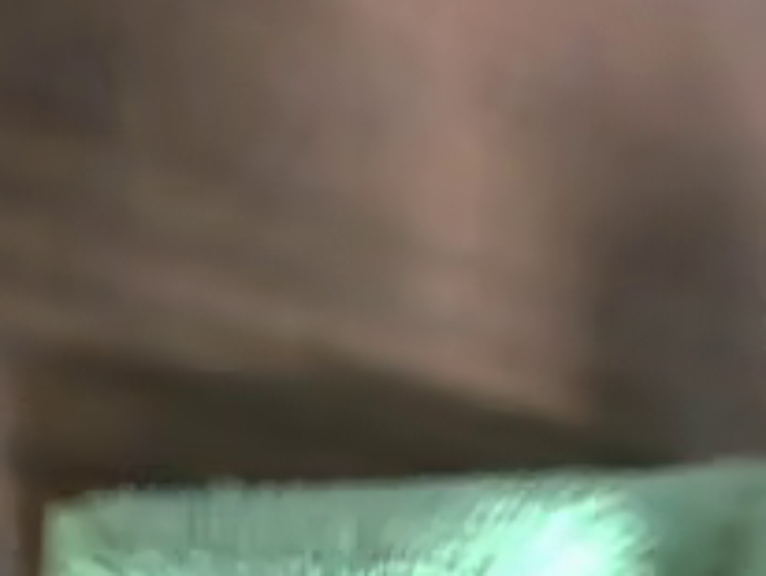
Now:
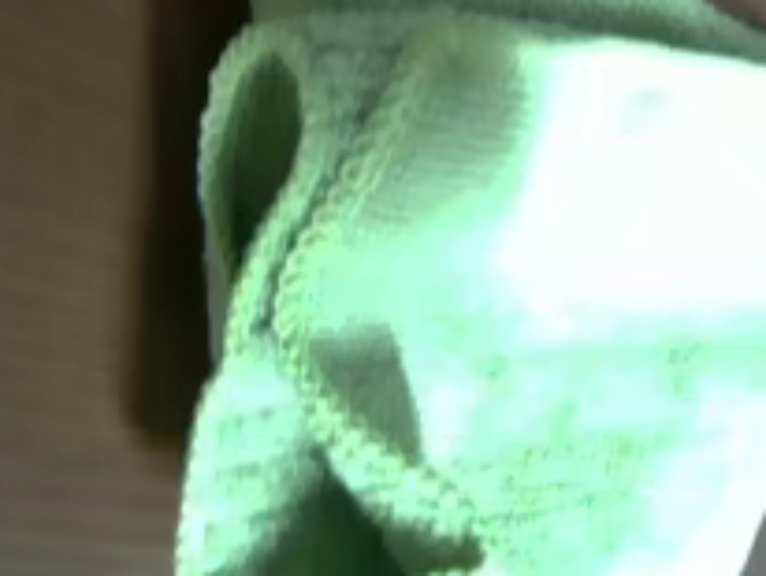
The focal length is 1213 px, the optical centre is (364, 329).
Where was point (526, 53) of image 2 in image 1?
out of view
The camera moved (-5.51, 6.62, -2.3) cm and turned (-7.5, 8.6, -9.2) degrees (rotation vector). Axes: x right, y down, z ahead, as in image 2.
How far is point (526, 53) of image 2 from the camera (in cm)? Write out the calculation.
Match in image 1: out of view, so can't triangulate
Depth by eye: about 16.8 cm
